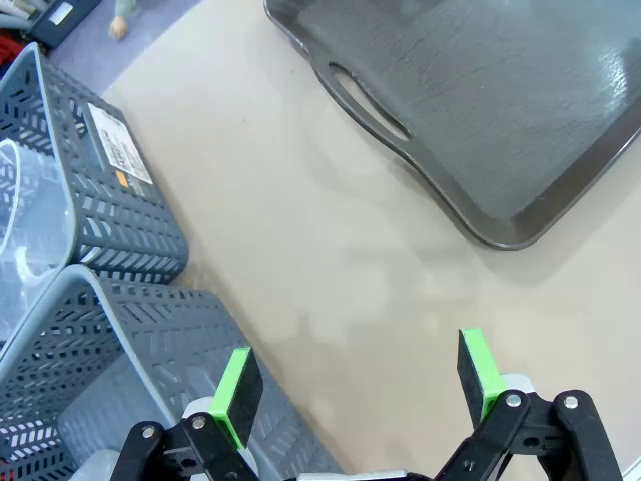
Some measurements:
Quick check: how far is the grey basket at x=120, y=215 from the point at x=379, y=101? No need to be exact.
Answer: It comes to 8 inches.
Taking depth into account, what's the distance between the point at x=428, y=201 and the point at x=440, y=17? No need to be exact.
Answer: My estimate is 6 inches.
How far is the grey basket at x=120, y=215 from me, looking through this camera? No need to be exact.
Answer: Estimated at 8 inches.
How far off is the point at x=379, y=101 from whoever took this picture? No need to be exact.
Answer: It's roughly 10 inches from the lens.
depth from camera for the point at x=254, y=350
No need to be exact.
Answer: Close to 10 inches.
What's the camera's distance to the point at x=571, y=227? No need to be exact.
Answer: I'd say 8 inches.
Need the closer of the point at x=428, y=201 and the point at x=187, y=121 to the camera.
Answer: The point at x=428, y=201.
